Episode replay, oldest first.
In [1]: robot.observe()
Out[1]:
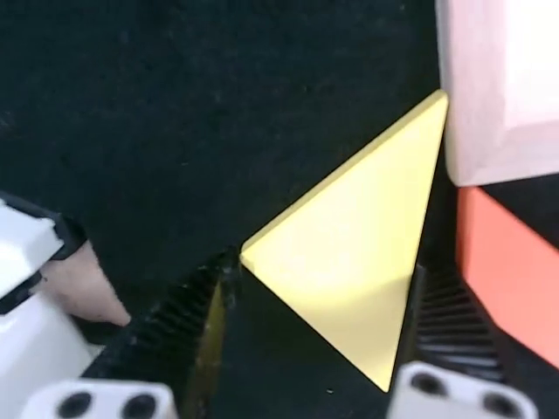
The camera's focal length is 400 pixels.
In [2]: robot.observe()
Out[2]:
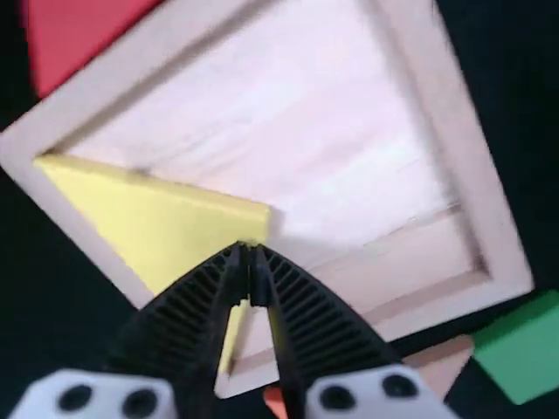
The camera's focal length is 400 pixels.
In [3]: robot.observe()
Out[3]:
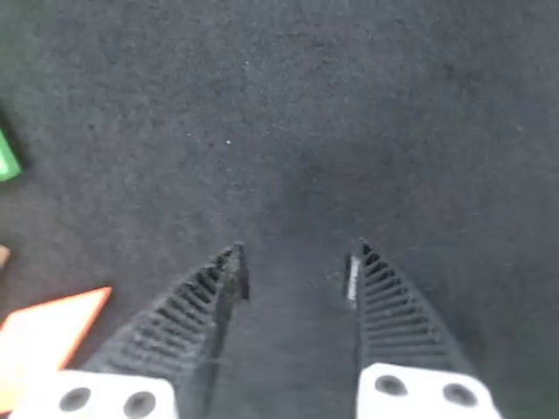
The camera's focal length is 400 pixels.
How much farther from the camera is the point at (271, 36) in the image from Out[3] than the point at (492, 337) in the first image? 7cm.
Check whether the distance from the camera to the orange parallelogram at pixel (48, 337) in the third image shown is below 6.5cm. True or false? False.
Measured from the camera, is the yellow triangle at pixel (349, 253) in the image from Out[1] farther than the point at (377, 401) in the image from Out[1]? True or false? False.
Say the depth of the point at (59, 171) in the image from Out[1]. 11cm.
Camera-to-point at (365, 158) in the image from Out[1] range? 10cm.
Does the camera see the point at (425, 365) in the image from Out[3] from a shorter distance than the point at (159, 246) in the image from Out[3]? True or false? True.
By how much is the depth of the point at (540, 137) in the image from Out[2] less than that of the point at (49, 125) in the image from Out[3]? 3cm.
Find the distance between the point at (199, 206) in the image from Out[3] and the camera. 16cm.
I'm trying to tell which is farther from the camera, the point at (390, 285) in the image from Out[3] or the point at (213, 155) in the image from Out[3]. The point at (213, 155) in the image from Out[3].
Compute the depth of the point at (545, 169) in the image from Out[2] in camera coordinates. 12cm.
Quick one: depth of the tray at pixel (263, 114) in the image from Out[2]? 11cm.
